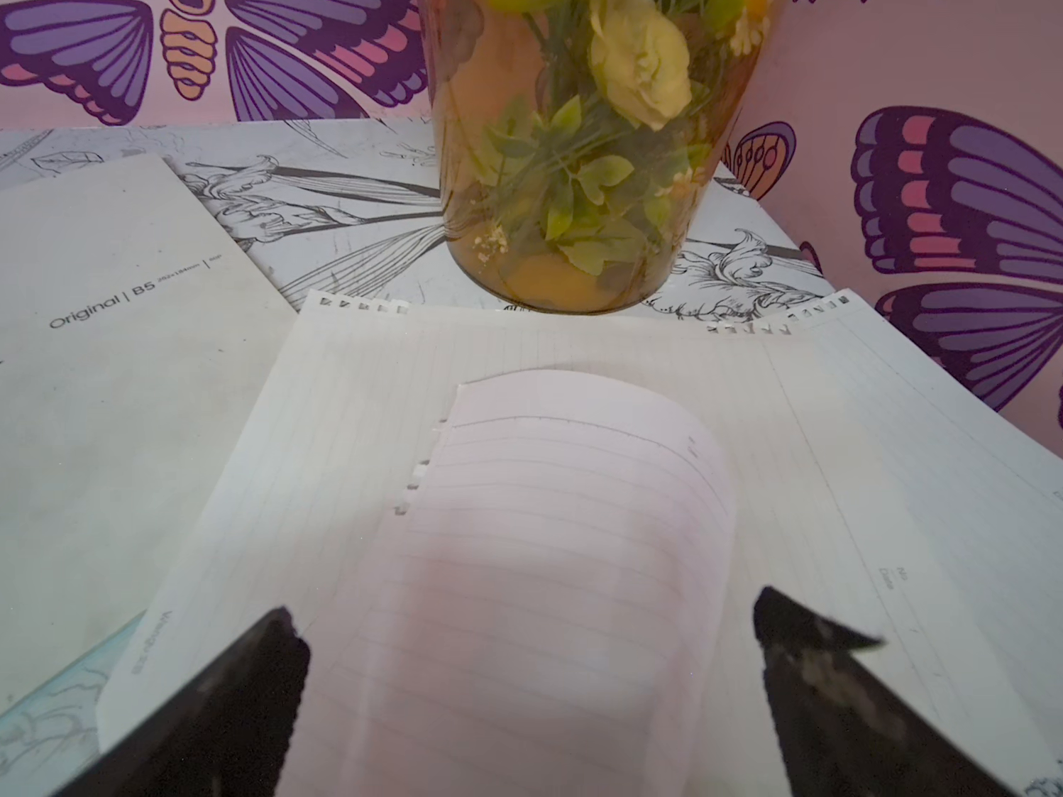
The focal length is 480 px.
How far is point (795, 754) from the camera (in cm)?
8.5
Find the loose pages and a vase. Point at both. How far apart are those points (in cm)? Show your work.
Loose pages: at (892, 462), depth ≈ 21.6 cm
Vase: at (570, 165), depth ≈ 20.3 cm
Difference across the image ≈ 18.9 cm
Depth difference = 21.6 - 20.3 = 1.3 cm
Distance = sqrt(difference across the image^2 + depth difference^2) = sqrt(18.9^2 + 1.3^2) = 18.9 cm
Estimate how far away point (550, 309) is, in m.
0.255
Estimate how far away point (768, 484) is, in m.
0.204
